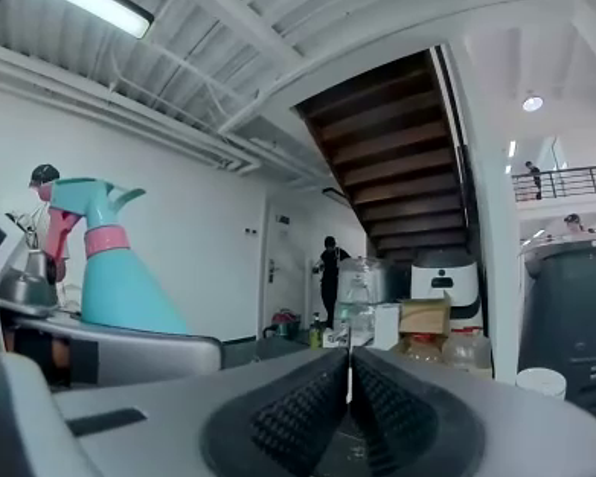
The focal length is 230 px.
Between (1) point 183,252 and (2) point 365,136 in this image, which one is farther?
(1) point 183,252

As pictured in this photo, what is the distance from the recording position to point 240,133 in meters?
2.583

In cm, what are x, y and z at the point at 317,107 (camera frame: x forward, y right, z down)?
(195.5, 13.8, -120.2)

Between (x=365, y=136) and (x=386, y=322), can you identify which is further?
(x=365, y=136)

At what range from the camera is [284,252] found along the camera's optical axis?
3.538 meters

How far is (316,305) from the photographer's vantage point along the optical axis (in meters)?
3.844

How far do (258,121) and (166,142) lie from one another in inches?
40.05

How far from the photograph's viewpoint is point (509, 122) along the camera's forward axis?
3.935 meters

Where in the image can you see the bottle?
(113, 281)

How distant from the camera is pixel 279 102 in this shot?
72.99 inches

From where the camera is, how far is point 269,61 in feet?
5.496

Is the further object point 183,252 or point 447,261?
point 183,252

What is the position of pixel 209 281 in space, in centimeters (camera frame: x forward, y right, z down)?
(274.7, -105.5, 49.8)

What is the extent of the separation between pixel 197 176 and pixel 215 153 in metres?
0.365

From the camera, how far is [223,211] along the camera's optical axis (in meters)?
2.940

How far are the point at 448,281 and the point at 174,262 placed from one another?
104.86 inches

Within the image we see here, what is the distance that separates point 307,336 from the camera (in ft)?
9.854

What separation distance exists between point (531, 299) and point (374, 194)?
74.08 inches
